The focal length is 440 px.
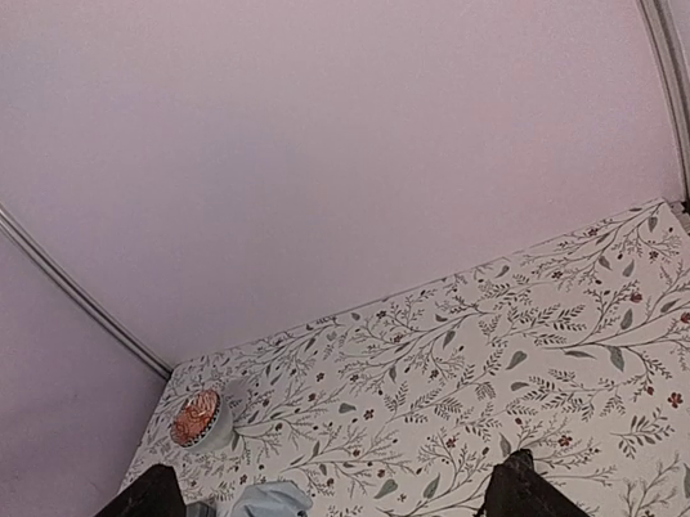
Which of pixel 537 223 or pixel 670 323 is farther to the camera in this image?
pixel 537 223

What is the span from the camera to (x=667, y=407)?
348mm

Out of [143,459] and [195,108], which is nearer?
[195,108]

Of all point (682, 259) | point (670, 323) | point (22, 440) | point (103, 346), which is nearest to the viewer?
point (670, 323)

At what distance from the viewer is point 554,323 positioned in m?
0.517

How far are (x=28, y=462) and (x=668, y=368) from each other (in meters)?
1.093

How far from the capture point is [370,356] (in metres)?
0.676

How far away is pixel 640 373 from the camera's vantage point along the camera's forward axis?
39.5 centimetres

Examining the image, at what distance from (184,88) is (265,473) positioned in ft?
1.926

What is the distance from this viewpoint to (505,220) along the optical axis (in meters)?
0.624

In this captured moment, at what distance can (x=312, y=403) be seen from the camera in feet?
2.199

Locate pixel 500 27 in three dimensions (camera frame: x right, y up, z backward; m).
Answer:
(0.186, 0.274, -0.452)

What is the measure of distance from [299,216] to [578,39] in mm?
480

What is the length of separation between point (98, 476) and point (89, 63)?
852 millimetres

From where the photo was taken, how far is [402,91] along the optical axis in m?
0.531

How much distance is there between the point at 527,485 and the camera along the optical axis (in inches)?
3.06

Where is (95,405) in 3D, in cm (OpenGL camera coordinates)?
(-57.8, -34.3, -86.8)

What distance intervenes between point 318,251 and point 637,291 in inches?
19.29

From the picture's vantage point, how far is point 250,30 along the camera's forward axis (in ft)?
1.652

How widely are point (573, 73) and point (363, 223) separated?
1.234ft

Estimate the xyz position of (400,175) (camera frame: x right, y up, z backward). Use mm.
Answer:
(79, 117, -610)

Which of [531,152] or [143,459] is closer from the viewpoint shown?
[531,152]

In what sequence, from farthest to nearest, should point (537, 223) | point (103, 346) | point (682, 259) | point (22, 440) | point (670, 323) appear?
point (103, 346), point (22, 440), point (537, 223), point (682, 259), point (670, 323)
